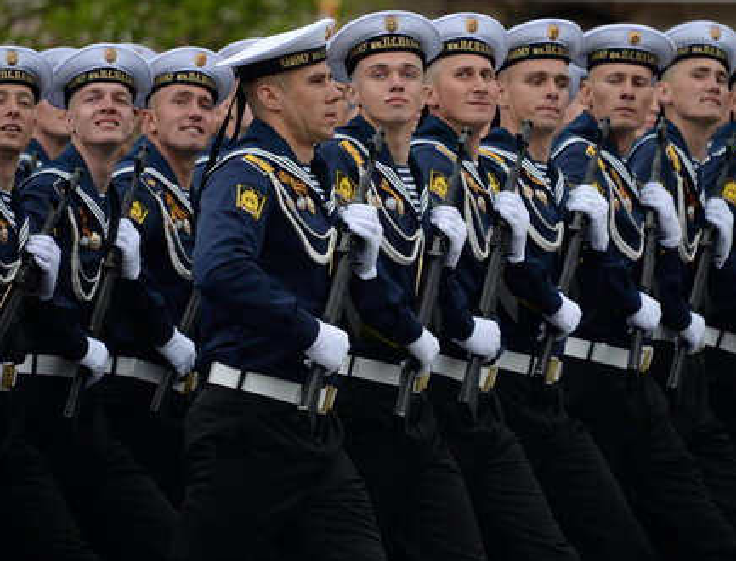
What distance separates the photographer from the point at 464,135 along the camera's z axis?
608 inches

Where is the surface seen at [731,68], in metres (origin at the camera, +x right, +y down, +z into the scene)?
(1.49, -0.87, 19.00)

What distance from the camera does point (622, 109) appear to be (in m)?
17.8

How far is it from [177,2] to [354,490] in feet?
92.4

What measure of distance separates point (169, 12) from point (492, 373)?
83.4 ft

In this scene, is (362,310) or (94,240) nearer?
(362,310)

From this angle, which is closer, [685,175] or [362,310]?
[362,310]

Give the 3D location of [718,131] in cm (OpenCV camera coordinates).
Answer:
(143, -61, 1901)

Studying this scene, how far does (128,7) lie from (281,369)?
27.1 meters

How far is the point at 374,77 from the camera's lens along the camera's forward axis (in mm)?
15257

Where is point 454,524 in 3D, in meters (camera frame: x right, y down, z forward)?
(0.26, 0.73, 13.92)

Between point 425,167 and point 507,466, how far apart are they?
1170 millimetres

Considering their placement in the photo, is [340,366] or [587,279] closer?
[340,366]

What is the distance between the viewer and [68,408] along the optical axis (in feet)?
52.3

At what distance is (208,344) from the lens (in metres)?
13.3

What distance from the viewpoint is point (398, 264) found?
14.4 m

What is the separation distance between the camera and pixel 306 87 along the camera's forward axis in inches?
544

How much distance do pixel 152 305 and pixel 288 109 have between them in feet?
9.56

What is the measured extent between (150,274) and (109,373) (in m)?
0.39

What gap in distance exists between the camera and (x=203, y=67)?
18.6 metres

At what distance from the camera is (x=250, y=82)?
13.9 meters
